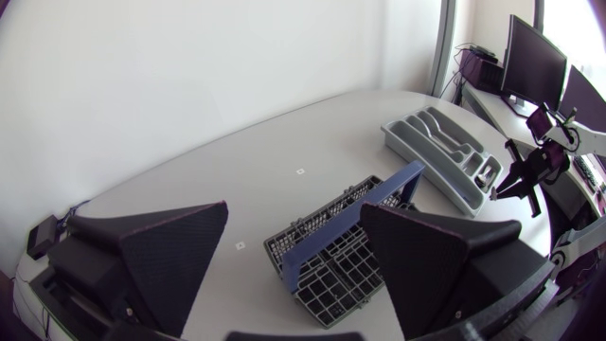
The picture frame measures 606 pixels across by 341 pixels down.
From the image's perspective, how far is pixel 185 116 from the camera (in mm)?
578

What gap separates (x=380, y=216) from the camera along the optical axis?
0.310ft

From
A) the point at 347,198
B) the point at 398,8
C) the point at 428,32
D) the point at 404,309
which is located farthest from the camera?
the point at 428,32

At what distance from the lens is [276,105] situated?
0.731 meters

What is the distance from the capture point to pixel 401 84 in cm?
104.9

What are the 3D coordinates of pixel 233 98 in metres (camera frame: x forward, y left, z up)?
(0.634, 0.188, 0.173)

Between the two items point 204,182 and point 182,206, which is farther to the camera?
point 204,182

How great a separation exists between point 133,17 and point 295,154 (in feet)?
1.905

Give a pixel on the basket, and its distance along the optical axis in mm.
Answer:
(330, 256), 256 mm

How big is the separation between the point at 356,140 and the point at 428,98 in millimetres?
503

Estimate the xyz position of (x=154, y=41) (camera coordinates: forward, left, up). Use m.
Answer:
(0.408, 0.356, 0.290)

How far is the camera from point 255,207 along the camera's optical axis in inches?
18.19

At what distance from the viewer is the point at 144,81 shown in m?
0.450

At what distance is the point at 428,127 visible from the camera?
615 millimetres

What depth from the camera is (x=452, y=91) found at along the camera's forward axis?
1203 millimetres

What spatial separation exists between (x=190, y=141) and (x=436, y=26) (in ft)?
4.773

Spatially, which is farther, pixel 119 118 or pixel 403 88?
pixel 403 88

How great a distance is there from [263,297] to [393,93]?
2.904ft
